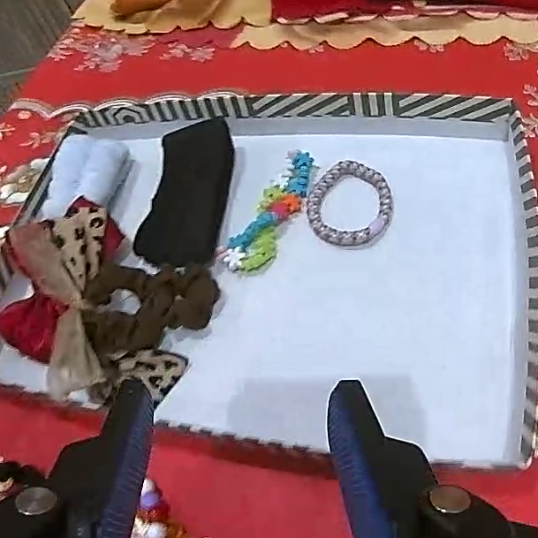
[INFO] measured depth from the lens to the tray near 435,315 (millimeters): 277
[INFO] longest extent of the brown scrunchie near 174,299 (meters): 0.077
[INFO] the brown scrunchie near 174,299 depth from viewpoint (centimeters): 30.6
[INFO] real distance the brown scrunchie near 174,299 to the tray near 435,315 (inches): 5.7
